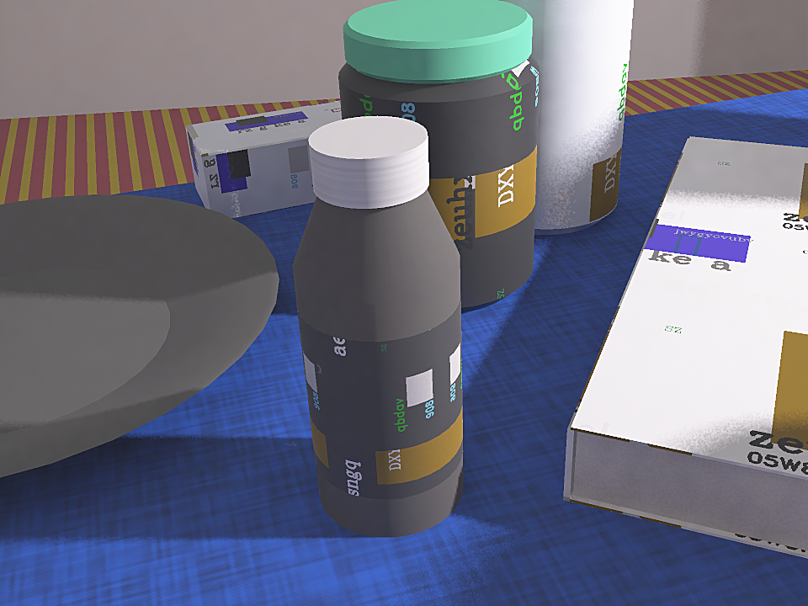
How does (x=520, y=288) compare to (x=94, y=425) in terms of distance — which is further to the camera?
(x=520, y=288)

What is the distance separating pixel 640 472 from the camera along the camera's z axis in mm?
270

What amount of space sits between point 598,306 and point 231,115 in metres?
2.537

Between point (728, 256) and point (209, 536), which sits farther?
point (728, 256)

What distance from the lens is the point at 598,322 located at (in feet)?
1.212

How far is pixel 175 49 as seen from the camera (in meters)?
2.771

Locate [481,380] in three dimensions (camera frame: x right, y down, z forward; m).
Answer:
(0.028, 0.028, 0.340)

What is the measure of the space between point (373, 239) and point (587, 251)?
0.211m

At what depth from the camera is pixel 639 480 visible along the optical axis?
272mm

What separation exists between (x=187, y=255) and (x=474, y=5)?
6.38 inches

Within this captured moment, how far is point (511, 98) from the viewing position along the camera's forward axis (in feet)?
1.107

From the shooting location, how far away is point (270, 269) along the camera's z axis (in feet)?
1.238

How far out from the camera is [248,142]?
1.500ft

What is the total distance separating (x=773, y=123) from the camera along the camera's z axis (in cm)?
54.9

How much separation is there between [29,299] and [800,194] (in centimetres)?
33.2

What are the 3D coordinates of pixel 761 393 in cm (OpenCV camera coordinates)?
(10.7, 2.7, 27.9)

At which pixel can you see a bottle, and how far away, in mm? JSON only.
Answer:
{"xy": [380, 331], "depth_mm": 237}

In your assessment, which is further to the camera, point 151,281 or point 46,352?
point 151,281
